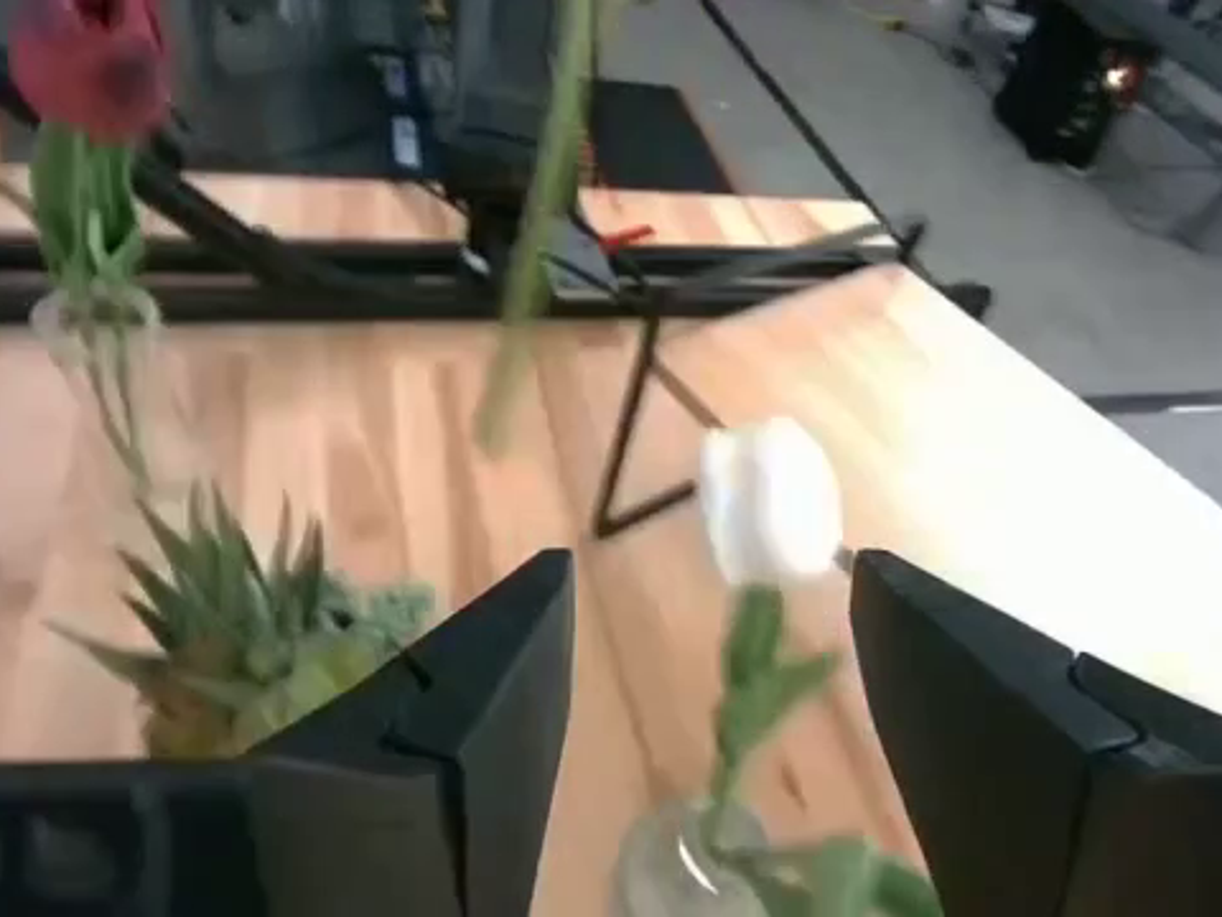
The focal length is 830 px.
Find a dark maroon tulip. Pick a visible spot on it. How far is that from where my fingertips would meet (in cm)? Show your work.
Where the fingertips would meet: at (735, 591), depth: about 10.9 cm
Dark maroon tulip: at (85, 42), depth: about 19.8 cm
Ahead = object depth - fingertip depth = 19.8 - 10.9 = 8.9 cm
Right of the fingertips: about -14.9 cm
Down from the fingertips: about -11.7 cm
Total distance = sqrt(ahead^2 + right^2 + down^2) = sqrt(8.9^2 + (-14.9)^2 + (-11.7)^2) = 20.9 cm
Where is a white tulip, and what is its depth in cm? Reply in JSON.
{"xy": [770, 487], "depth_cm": 19.9}
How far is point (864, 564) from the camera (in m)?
0.10
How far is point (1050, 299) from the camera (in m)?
2.48
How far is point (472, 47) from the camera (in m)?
0.49
